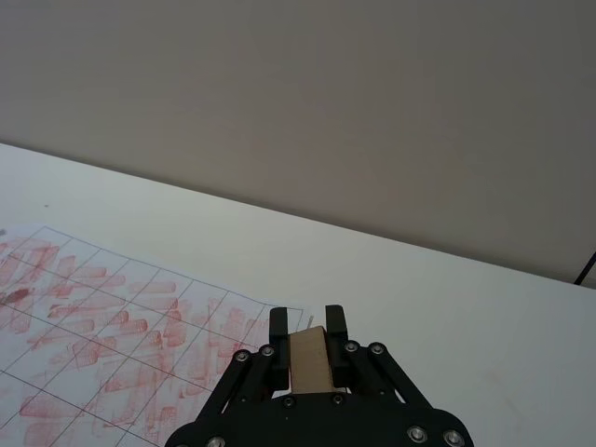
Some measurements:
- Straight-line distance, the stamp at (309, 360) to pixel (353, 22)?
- 9.9 inches
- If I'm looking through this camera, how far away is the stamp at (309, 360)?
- 5.8 inches
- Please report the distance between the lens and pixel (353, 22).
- 11.0 inches
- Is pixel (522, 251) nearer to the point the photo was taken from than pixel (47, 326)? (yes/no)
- No
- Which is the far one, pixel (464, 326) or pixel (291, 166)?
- Pixel (291, 166)
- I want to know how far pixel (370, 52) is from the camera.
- 11.3 inches
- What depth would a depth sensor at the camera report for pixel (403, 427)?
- 3.8 inches
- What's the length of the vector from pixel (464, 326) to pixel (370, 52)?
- 9.1 inches
